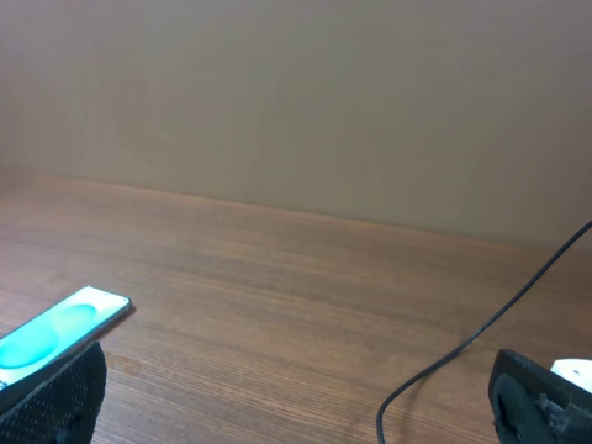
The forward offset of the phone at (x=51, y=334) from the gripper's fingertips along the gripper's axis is 21.2 centimetres.
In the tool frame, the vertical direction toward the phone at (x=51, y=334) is down.
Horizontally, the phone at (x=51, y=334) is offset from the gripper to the left.
